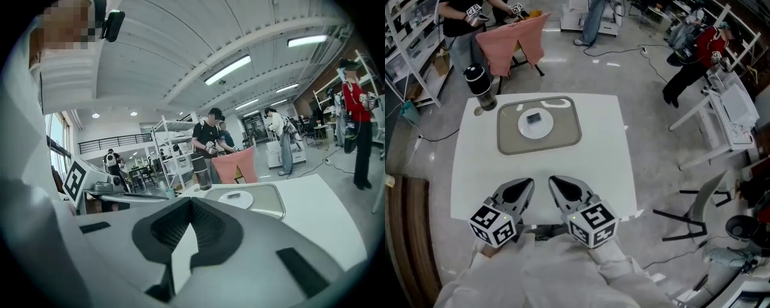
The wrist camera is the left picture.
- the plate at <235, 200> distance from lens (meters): 0.36
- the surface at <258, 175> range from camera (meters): 1.89
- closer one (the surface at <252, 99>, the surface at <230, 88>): surface at <230, 88>
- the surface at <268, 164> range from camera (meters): 2.22
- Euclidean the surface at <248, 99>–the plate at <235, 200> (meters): 5.65
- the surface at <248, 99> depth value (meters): 4.08
